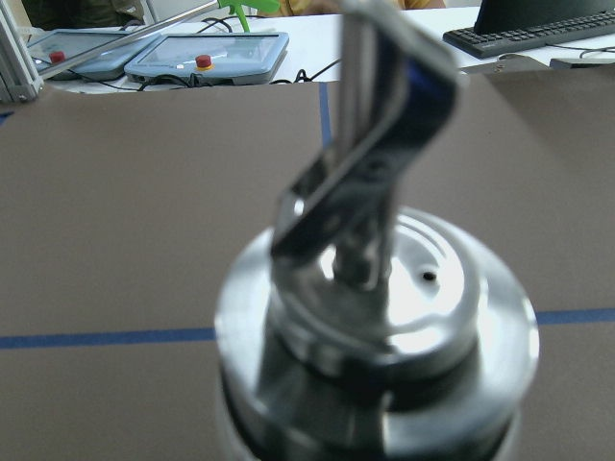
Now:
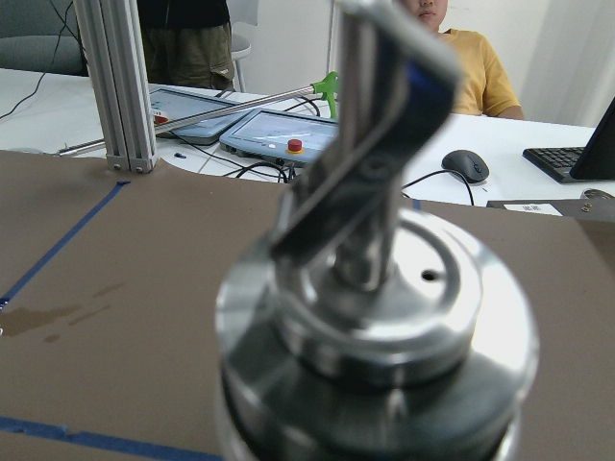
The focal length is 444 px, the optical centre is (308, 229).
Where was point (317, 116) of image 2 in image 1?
[229, 33]
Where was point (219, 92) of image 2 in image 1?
[124, 27]
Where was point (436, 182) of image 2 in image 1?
hidden
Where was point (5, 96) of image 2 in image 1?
out of view
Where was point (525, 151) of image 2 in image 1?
[444, 34]
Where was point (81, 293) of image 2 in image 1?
out of view
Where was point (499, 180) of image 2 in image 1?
hidden
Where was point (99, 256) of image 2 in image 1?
out of view
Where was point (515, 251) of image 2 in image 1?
hidden
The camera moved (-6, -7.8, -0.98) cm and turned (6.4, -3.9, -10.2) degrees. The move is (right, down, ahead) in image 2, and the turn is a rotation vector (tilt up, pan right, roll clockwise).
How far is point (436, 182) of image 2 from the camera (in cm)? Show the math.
Match in image 1: hidden, so can't triangulate
Estimated depth ≈ 86.5 cm
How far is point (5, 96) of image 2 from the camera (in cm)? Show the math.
Match in image 1: out of view, so can't triangulate
Estimated depth ≈ 112.7 cm
